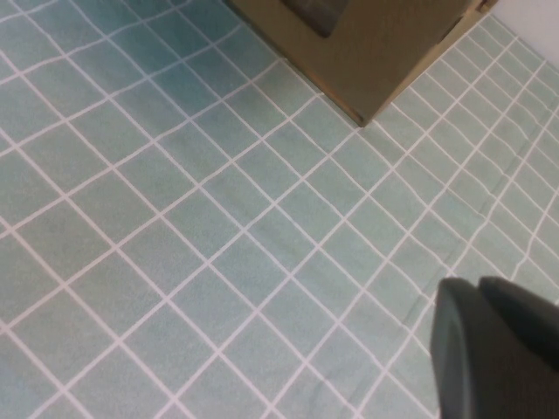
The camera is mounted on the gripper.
<question>What's the camera depth reading for the spot at (111, 109)?</question>
<answer>39.8 centimeters</answer>
<question>Which is closer: the spot at (65, 52), the spot at (126, 346)?</question>
<answer>the spot at (126, 346)</answer>
<question>The spot at (318, 146) is how far from the camera?</question>
<answer>46.2 centimeters</answer>
